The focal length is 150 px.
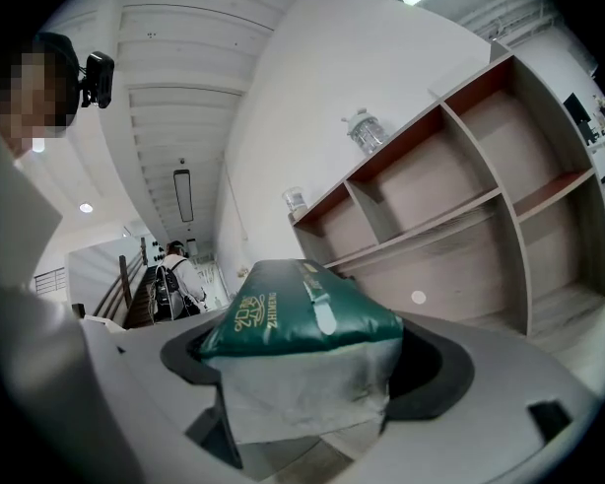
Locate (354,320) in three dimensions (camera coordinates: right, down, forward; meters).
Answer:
(0.030, 0.046, 0.078)

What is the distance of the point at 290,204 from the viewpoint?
603 millimetres

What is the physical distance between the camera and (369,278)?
546mm

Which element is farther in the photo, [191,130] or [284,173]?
[191,130]

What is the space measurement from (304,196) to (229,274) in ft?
9.337

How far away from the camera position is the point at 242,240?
66.16 inches

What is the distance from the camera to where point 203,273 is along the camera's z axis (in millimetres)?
4515

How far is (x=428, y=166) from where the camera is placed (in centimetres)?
31.4

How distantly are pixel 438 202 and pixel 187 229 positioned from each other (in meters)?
4.190

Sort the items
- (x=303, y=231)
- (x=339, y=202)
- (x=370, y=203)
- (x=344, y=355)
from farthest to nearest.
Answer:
(x=303, y=231) → (x=339, y=202) → (x=370, y=203) → (x=344, y=355)

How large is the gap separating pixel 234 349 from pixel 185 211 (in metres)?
2.726

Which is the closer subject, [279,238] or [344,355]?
[344,355]

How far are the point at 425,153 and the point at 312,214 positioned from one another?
435mm

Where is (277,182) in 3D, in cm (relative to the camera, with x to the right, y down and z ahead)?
(-15.9, -37.2, 89.5)

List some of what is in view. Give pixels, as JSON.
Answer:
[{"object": "pack", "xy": [304, 319]}]

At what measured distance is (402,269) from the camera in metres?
0.442

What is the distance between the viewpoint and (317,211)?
0.578m

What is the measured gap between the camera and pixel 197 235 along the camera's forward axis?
355.3 centimetres
